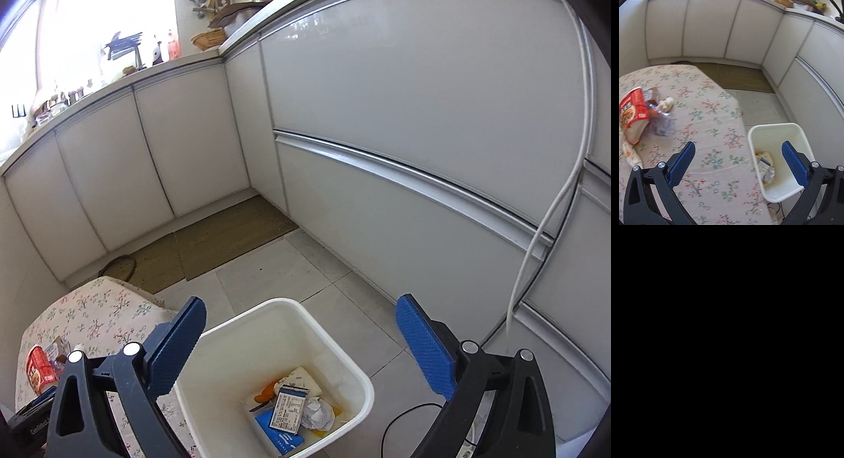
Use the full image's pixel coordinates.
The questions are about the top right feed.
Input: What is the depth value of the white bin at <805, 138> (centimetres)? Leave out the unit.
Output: 30.7
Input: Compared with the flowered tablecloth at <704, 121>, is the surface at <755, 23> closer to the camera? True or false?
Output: false
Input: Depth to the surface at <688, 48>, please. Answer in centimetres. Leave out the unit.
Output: 77.1
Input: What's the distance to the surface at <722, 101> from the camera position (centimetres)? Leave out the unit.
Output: 33.6
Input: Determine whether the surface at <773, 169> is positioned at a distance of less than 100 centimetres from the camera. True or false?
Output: true
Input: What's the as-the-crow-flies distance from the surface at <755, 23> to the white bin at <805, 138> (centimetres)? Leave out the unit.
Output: 92.5
